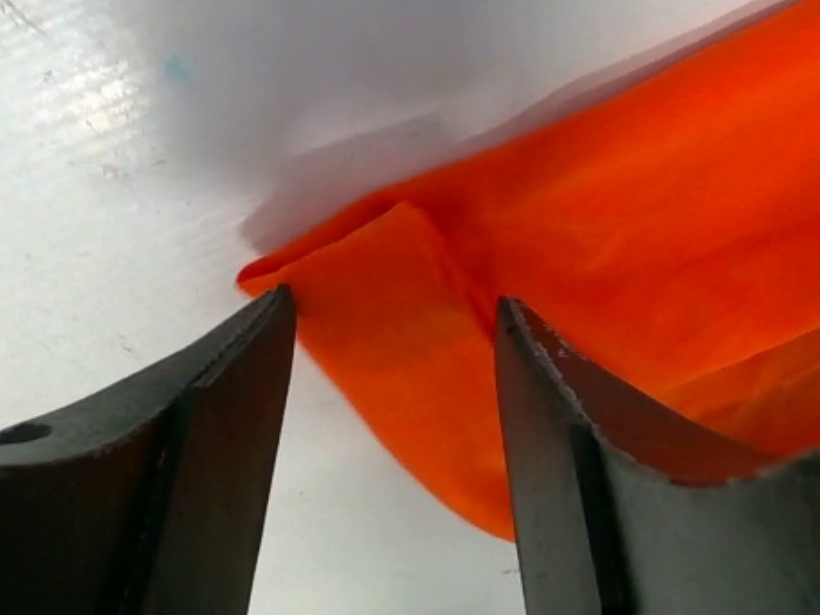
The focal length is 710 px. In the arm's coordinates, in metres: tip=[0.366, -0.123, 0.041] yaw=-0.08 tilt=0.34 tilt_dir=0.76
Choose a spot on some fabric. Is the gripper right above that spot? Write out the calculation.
Fabric: pixel (761, 233)
Where the gripper would land: (375, 247)
Gap right in the picture: about 0.110 m
Gap up in the picture: about -0.015 m
Picture right, in the arm's axes = (cos(yaw), sin(yaw)) = (cos(-0.08), sin(-0.08)) = (0.997, -0.080)
Picture up, in the arm's axes = (-sin(yaw), cos(yaw)) = (0.080, 0.997)
Move = gap right * picture right + gap up * picture up = 0.110 * (0.997, -0.080) + (-0.015) * (0.080, 0.997) = (0.108, -0.024) m
Goal = tip + move = (0.366, -0.123) + (0.108, -0.024) = (0.474, -0.147) m
Distance to move = sqrt(0.108^2 + (-0.024)^2) = 0.111 m
Lined up (within 0.02 m)? 0.111 >= 0.02, so no
